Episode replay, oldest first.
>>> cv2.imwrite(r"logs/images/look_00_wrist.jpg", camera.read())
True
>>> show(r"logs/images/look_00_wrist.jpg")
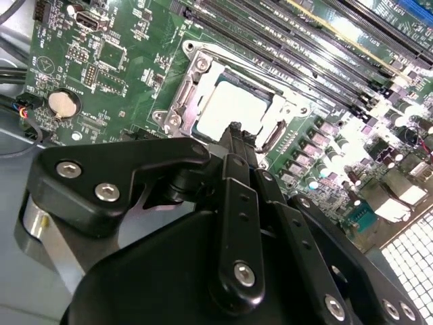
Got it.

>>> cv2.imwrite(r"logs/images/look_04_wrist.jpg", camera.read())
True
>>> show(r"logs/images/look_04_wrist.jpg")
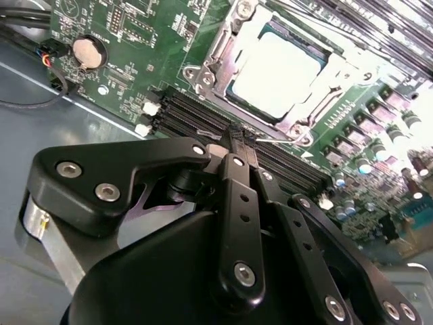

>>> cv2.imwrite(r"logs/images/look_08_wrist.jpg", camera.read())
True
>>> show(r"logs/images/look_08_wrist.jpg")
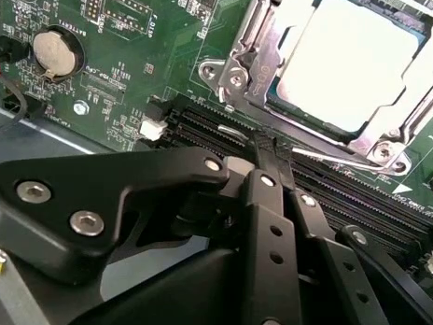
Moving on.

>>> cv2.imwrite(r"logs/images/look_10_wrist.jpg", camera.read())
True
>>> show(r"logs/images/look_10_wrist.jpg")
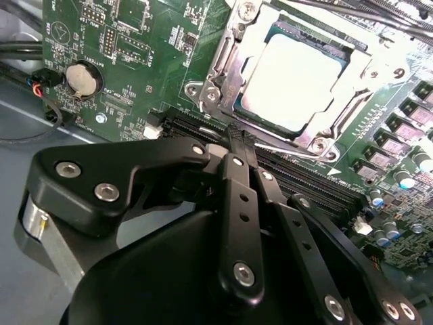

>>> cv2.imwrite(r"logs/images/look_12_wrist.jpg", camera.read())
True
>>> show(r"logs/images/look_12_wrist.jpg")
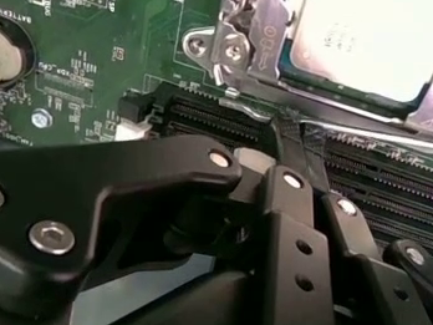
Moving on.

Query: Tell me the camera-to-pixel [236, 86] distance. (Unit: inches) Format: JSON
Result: {"estimate_in": 6.1}
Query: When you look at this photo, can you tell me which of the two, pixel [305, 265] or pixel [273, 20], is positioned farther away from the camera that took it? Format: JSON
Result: {"estimate": "pixel [273, 20]"}
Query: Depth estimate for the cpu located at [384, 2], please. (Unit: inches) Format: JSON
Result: {"estimate_in": 4.9}
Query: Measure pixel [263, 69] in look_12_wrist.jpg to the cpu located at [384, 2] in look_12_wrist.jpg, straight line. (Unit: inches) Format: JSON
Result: {"estimate_in": 1.5}
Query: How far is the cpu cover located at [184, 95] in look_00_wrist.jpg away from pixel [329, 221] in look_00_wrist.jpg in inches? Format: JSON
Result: {"estimate_in": 5.0}
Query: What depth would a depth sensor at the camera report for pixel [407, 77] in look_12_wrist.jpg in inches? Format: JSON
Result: {"estimate_in": 5.3}
